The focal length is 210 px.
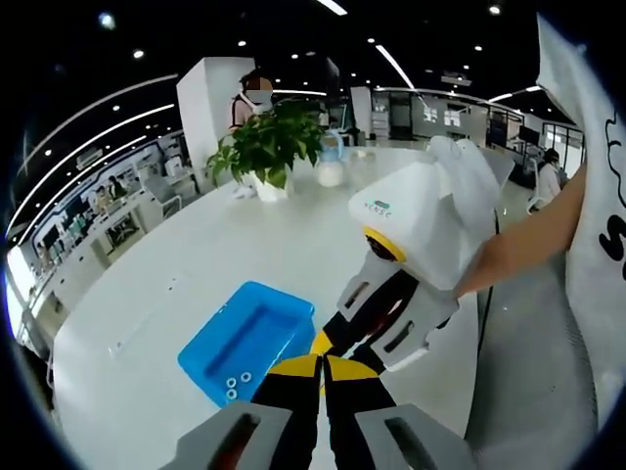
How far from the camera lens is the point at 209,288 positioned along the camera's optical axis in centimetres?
38.4

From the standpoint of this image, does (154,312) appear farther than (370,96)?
No

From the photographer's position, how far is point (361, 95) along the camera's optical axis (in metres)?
4.28

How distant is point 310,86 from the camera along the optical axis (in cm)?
401.4

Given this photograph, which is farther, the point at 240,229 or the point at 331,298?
the point at 240,229

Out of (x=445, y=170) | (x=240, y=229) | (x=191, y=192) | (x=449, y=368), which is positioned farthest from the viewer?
(x=191, y=192)

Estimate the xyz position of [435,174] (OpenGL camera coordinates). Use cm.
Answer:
(5.6, 3.9, -8.6)

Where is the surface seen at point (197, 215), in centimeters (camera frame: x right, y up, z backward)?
(-52.5, 15.4, -73.4)

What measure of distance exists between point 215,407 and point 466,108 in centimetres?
638.7

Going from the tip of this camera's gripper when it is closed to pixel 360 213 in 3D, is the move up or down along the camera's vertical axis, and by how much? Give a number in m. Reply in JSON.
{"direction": "up", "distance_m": 0.078}

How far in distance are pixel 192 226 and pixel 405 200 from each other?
2.559 feet

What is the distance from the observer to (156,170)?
2.00m

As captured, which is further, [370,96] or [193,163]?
[370,96]

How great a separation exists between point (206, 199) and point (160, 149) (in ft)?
14.06

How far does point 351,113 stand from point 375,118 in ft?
12.85

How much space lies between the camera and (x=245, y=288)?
29.4cm

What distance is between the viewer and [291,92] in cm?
396.3

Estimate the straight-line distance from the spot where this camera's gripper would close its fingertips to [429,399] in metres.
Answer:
0.18

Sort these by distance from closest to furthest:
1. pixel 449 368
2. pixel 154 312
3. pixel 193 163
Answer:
pixel 449 368, pixel 154 312, pixel 193 163

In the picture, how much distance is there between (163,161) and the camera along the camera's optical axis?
3220 mm

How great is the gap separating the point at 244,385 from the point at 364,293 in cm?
20.8

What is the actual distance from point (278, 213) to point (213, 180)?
0.784 feet

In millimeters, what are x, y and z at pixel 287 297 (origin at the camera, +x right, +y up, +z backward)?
(-49, -61, -276)

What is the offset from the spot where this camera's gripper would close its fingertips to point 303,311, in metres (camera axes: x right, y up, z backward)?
(-0.029, -0.020, -0.149)

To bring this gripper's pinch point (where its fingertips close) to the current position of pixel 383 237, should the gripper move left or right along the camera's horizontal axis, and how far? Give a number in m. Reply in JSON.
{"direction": "right", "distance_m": 0.026}

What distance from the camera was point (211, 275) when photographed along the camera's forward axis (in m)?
0.41

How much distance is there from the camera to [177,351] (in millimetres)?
261
